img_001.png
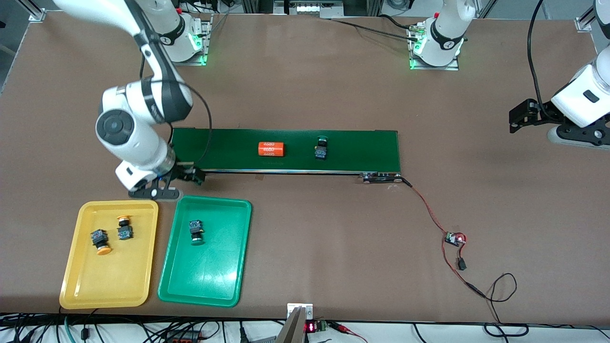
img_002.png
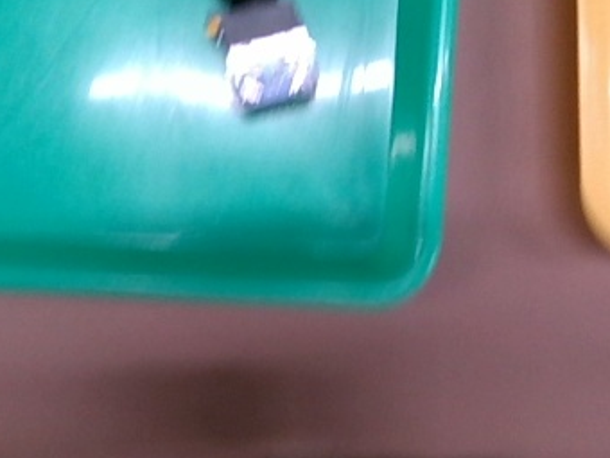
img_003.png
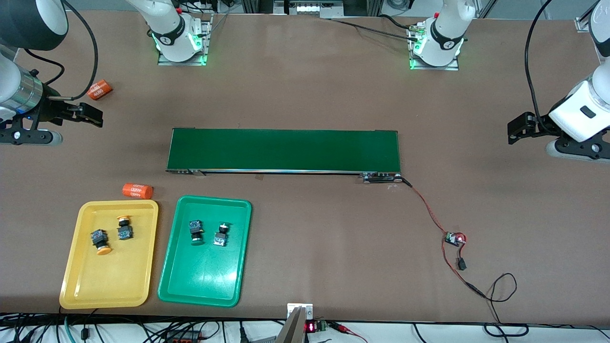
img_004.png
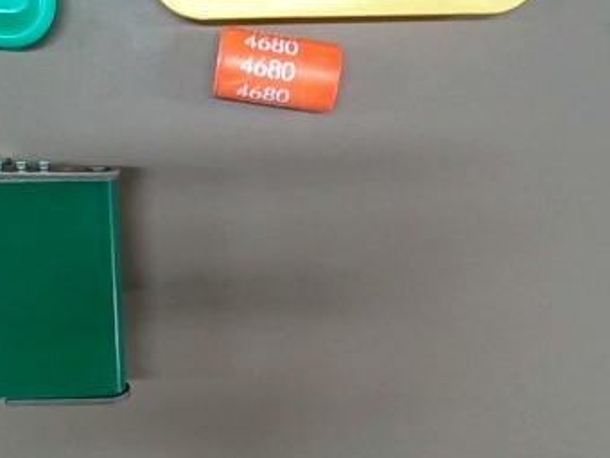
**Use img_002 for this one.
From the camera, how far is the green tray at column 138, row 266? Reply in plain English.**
From the lens, the green tray at column 138, row 266 is about 30.0 cm away.

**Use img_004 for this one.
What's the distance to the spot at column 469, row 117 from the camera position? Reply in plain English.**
The image puts the spot at column 469, row 117 at a depth of 51.4 cm.

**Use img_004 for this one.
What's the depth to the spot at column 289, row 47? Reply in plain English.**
The distance between the camera and the spot at column 289, row 47 comes out to 46.1 cm.

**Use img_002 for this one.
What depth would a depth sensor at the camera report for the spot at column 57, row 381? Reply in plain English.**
The spot at column 57, row 381 lies at roughly 31.8 cm from the camera.

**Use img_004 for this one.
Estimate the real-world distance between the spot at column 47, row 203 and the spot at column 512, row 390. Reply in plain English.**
The real-world distance between the spot at column 47, row 203 and the spot at column 512, row 390 is approximately 39.5 cm.

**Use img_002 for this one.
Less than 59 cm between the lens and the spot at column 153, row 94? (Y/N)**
Y.

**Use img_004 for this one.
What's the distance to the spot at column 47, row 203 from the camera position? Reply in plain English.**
Looking through the camera, the spot at column 47, row 203 is about 42.7 cm away.

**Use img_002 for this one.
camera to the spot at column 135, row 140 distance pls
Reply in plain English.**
The camera depth at the spot at column 135, row 140 is 31.0 cm.

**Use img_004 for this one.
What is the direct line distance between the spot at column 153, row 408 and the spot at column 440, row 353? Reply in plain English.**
The Euclidean distance from the spot at column 153, row 408 to the spot at column 440, row 353 measures 23.4 cm.

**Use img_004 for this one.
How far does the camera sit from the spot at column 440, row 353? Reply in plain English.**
The spot at column 440, row 353 is at a depth of 56.3 cm.

